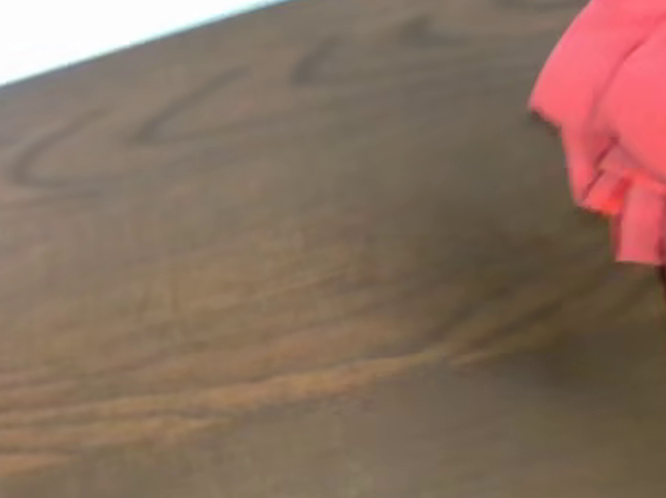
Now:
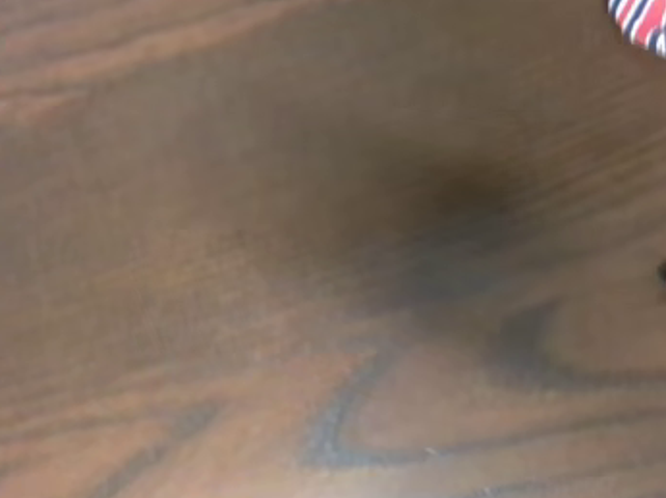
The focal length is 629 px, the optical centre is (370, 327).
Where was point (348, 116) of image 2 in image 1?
[454, 475]
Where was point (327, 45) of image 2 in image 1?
[438, 404]
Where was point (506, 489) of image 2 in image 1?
out of view
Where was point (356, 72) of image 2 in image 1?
[463, 433]
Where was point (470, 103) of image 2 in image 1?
[563, 476]
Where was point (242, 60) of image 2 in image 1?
[363, 409]
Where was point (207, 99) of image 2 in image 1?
[331, 441]
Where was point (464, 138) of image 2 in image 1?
out of view
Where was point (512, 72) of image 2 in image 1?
[602, 451]
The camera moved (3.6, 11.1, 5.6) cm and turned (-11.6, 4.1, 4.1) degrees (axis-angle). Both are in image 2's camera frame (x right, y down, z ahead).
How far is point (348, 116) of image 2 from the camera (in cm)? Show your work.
Same point in image 1: (454, 475)
Lens distortion: small
Corrected for the turn = (454, 475) rotated by (11.6, -4.1, -4.1) degrees = (412, 340)
Disparity in y = 340 - 116 = 224 px
Pixels from centre = 340 - 327 = 13 px
Depth = (focal length * move down - pixels from centre * move ahead) / disparity = (629 * 11.1 - 13 * 5.6) / 224 = (6981.9 - 72.8) / 224 = 6909.1 / 224 = 30.8 cm
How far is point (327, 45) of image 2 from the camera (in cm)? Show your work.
Same point in image 1: (438, 404)
Lens distortion: small
Corrected for the turn = (438, 404) rotated by (11.6, -4.1, -4.1) degrees = (393, 273)
Disparity in y = 273 - 45 = 228 px
Pixels from centre = 273 - 327 = -54 px
Depth = (focal length * move down - pixels from centre * move ahead) / disparity = (629 * 11.1 - (-54) * 5.6) / 228 = (6981.9 - (-302.4)) / 228 = 7284.3 / 228 = 31.9 cm
